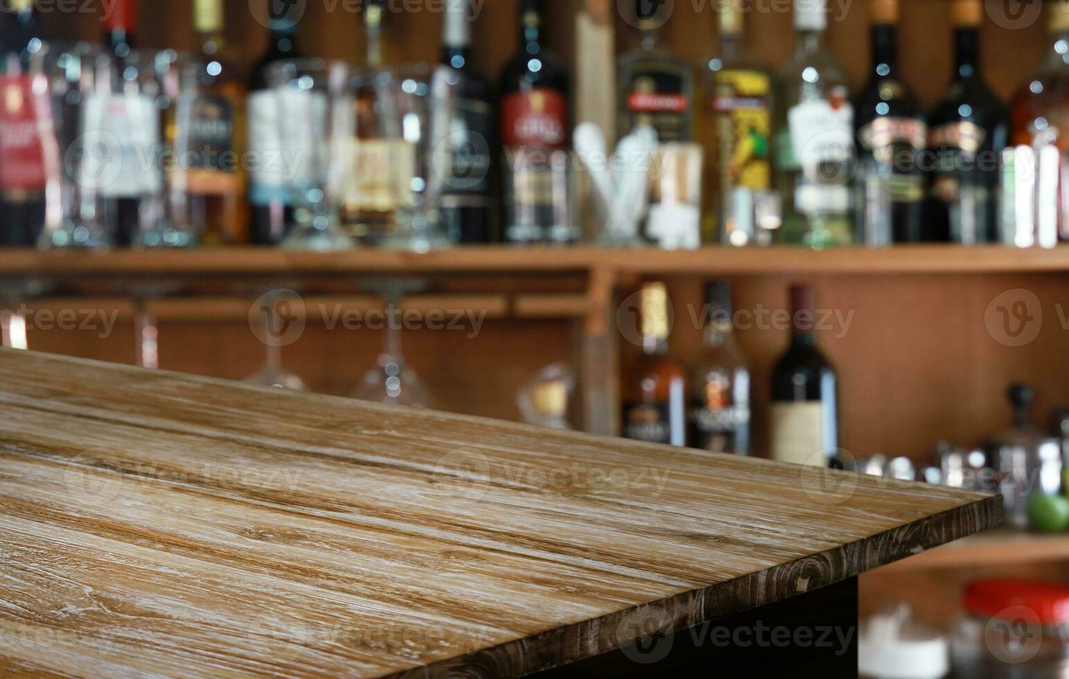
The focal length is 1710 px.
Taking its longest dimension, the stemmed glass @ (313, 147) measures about 0.20 m.
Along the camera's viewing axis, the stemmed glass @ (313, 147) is 1.78 m out.
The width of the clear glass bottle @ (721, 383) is 0.07 m.
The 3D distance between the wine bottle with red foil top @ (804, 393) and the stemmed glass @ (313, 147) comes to 0.64 m.
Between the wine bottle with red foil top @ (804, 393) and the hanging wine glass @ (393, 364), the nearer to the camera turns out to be the hanging wine glass.
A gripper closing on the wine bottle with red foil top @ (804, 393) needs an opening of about 0.07 m.
